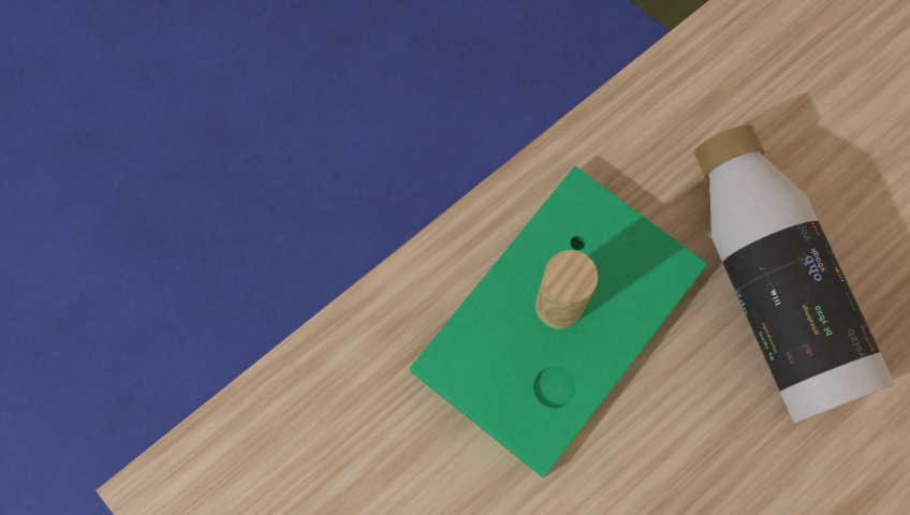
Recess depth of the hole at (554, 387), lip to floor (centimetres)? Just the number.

0.3

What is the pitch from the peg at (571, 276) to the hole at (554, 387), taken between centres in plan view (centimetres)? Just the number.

3.8

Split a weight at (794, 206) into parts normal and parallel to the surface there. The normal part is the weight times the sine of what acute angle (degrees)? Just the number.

65

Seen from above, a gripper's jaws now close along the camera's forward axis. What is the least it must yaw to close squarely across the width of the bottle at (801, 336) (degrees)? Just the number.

70

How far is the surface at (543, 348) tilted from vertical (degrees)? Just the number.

90

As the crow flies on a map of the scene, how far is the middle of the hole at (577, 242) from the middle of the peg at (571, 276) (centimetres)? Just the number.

3.1

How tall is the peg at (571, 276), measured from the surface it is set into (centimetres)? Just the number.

5.6

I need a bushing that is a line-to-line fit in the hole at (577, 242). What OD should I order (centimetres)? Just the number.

0.7

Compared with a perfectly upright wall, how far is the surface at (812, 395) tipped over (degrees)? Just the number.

43

